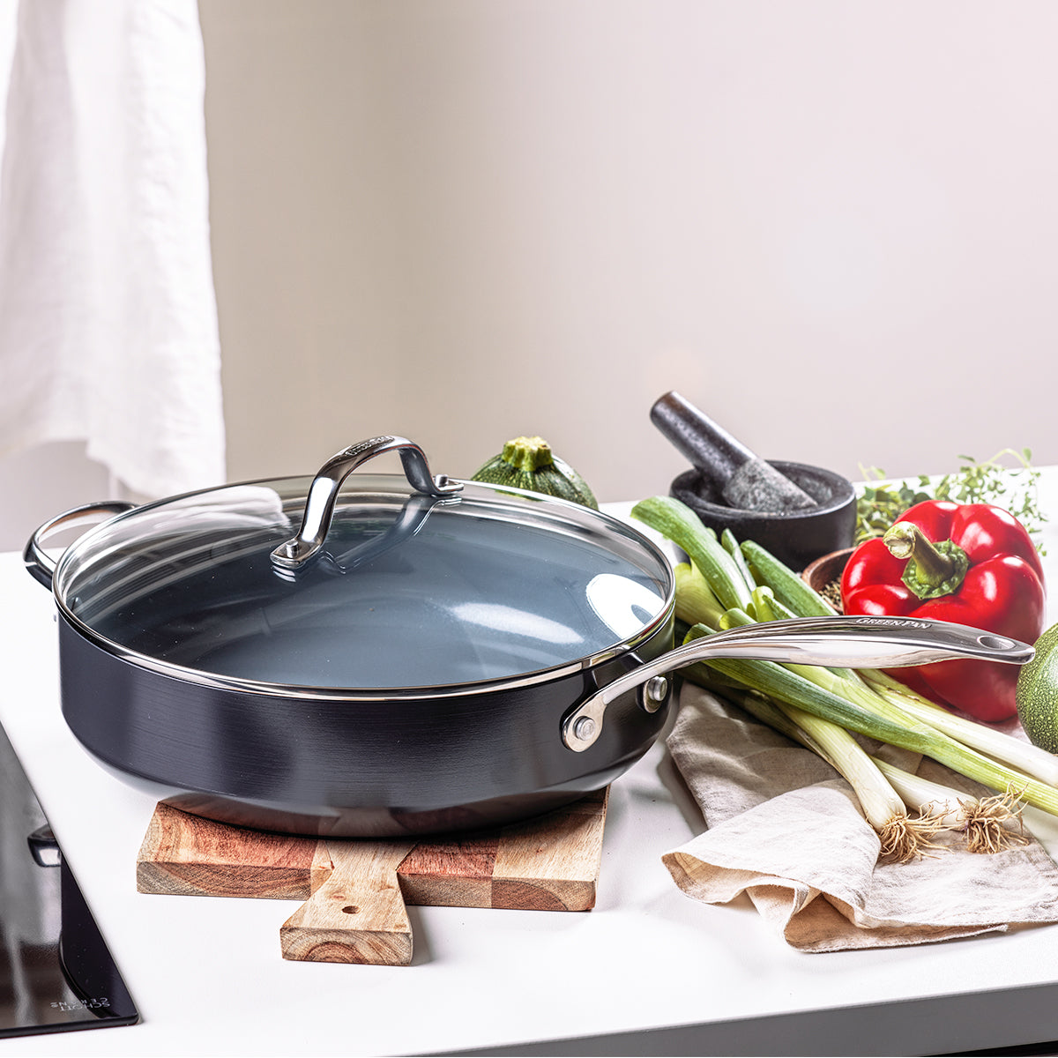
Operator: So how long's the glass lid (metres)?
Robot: 0.273
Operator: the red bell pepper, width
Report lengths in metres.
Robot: 0.104
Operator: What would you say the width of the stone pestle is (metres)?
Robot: 0.030
